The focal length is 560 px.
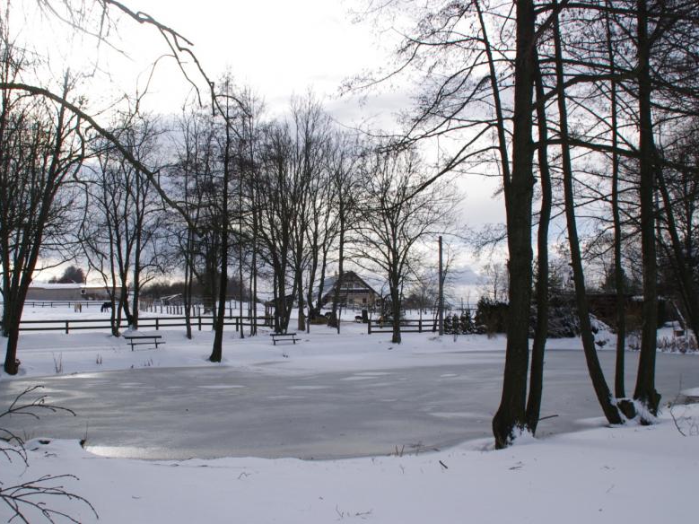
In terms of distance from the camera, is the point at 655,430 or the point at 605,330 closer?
the point at 655,430

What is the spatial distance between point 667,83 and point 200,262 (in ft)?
103

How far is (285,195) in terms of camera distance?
38096 millimetres

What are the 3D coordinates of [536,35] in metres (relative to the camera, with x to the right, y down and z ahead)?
(2.02, -2.46, 6.22)

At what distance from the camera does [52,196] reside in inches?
637

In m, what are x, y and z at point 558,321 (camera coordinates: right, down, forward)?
(13.03, 3.74, 35.94)

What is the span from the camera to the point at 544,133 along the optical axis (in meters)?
8.93

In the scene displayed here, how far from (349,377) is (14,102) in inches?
494

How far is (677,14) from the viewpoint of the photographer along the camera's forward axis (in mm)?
5422

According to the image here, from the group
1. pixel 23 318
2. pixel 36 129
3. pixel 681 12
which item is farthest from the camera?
pixel 23 318

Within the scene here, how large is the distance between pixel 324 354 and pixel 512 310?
19.7 m

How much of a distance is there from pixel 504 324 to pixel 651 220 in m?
28.5

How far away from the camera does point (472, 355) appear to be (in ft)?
90.8

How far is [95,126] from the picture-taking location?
4.89 m

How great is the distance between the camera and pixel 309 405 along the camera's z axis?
499 inches

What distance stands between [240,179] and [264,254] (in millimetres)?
13673

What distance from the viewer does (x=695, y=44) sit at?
675cm

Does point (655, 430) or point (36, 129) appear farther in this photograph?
point (36, 129)

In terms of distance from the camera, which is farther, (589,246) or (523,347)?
(589,246)

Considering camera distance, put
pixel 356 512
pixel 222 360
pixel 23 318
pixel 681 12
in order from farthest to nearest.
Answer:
pixel 23 318
pixel 222 360
pixel 681 12
pixel 356 512

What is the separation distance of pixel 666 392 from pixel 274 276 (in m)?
26.6

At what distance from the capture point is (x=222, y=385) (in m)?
16.2

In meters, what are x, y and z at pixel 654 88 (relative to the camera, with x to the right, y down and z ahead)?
(3.69, -2.11, 7.04)
